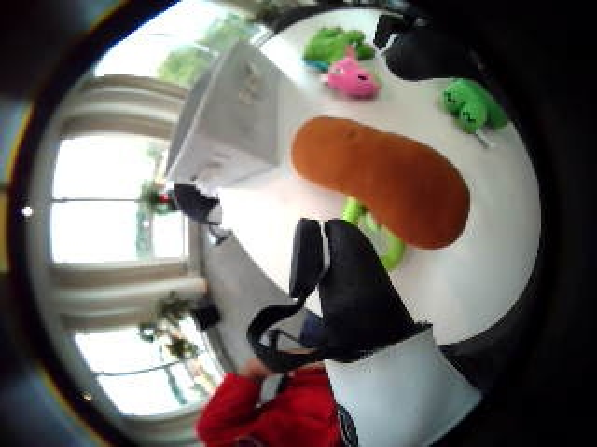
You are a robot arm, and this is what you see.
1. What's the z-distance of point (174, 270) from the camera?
About 1597 millimetres.
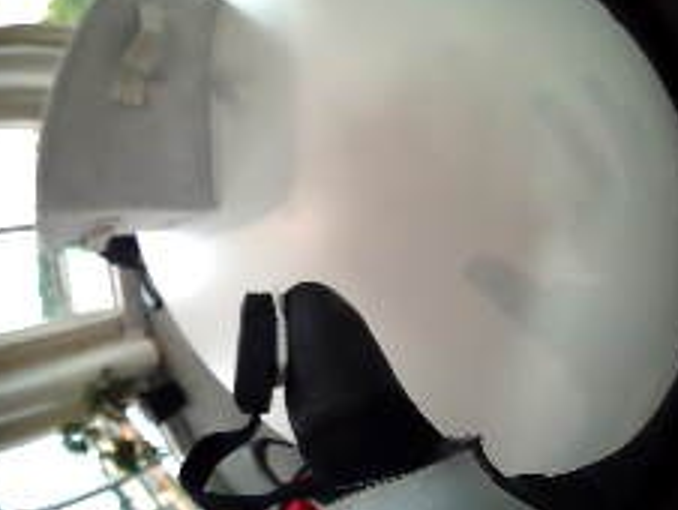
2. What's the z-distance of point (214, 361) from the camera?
About 240 millimetres.
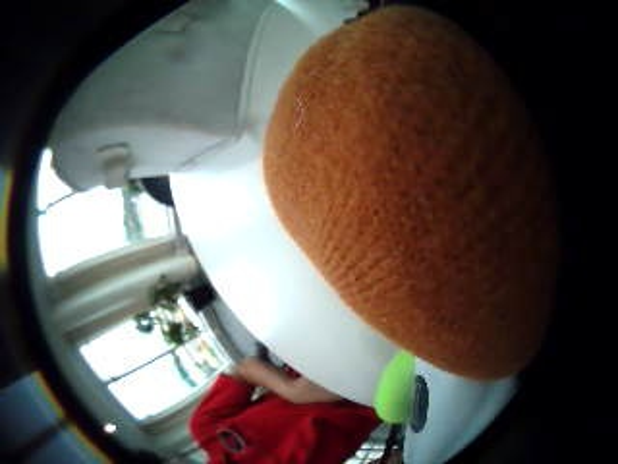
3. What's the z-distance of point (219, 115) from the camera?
About 81 millimetres.
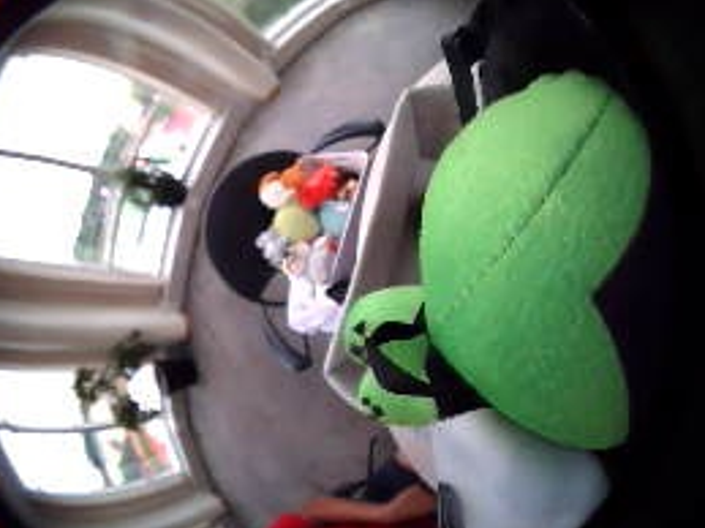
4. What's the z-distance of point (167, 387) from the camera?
About 995 millimetres.
